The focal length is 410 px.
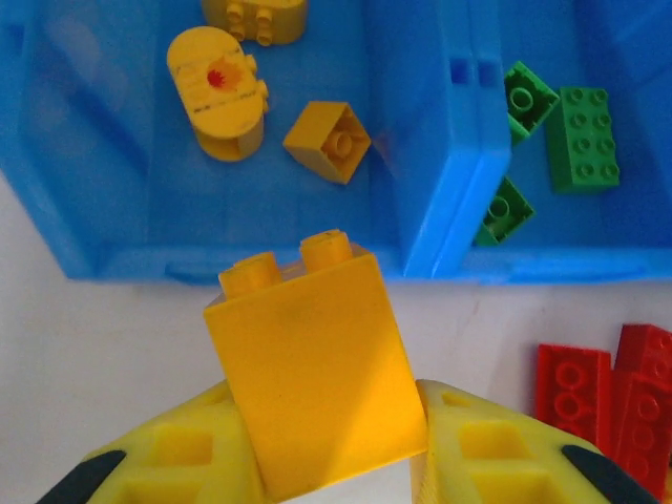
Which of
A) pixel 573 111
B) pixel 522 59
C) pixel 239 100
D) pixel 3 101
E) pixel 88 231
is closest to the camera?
pixel 3 101

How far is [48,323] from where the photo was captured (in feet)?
0.694

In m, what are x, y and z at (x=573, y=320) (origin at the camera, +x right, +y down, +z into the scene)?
(0.147, 0.043, 0.253)

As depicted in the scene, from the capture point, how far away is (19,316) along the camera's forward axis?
0.690 feet

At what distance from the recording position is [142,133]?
0.215 m

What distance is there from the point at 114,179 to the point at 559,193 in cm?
25.3

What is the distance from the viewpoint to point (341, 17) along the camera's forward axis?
261 mm

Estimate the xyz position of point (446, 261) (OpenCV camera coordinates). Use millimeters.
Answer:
(47, 5, 177)

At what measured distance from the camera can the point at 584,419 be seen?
215 mm

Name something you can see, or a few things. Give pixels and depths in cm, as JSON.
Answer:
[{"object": "yellow-orange two-stud block", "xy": [310, 383], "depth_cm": 7.2}]

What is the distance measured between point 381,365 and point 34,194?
12.6cm

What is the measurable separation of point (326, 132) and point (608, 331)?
0.212 metres

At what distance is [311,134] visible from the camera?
0.221 meters

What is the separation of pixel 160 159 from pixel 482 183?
17.4 centimetres

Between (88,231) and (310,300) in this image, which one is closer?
(310,300)

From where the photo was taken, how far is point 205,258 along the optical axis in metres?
0.174

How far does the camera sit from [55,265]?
21.7 centimetres

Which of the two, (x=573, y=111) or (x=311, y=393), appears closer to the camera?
(x=311, y=393)
